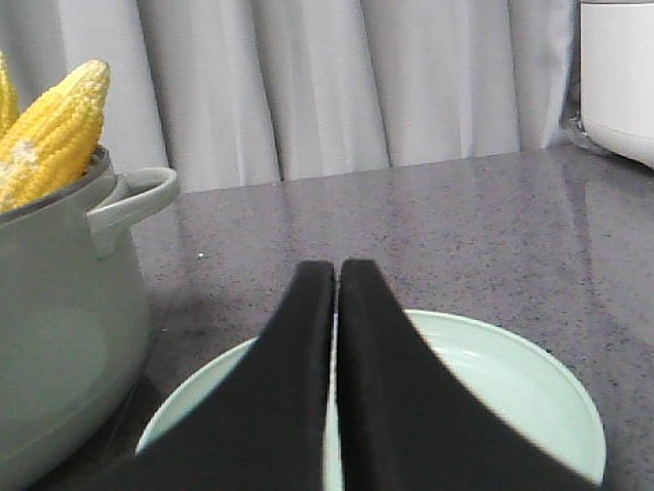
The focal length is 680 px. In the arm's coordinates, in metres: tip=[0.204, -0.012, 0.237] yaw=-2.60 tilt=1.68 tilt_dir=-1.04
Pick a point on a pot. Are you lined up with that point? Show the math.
Pot: pixel (24, 333)
Going straight down, the gripper lands: below the image
Offset right in the image ≈ -0.138 m
Offset up in the image ≈ 0.158 m
Image right, in the arm's axes = (cos(yaw), sin(yaw)) = (cos(-2.60), sin(-2.60)) = (-0.857, -0.516)
Image up, in the arm's axes = (-sin(yaw), cos(yaw)) = (0.516, -0.857)
Move = offset right × image right + offset up × image up = -0.138 × (-0.857, -0.516) + 0.158 × (0.516, -0.857) = (0.200, -0.064) m
Goal = tip + move = (0.204, -0.012) + (0.200, -0.064) = (0.404, -0.076) m
Distance to move = √(0.200² + (-0.064)²) = 0.210 m
Lined up (within 0.02 m)? 0.210 ≥ 0.02, so no
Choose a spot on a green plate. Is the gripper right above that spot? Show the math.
Green plate: pixel (513, 375)
Going straight down, the gripper lands: below the image
Offset right in the image ≈ 0.076 m
Offset up in the image ≈ 0.182 m
Image right, in the arm's axes = (cos(yaw), sin(yaw)) = (cos(-2.60), sin(-2.60)) = (-0.857, -0.516)
Image up, in the arm's axes = (-sin(yaw), cos(yaw)) = (0.516, -0.857)
Move = offset right × image right + offset up × image up = 0.076 × (-0.857, -0.516) + 0.182 × (0.516, -0.857) = (0.029, -0.195) m
Goal = tip + move = (0.204, -0.012) + (0.029, -0.195) = (0.233, -0.207) m
Distance to move = √(0.029² + (-0.195)²) = 0.197 m
Lined up (within 0.02 m)? 0.197 ≥ 0.02, so no
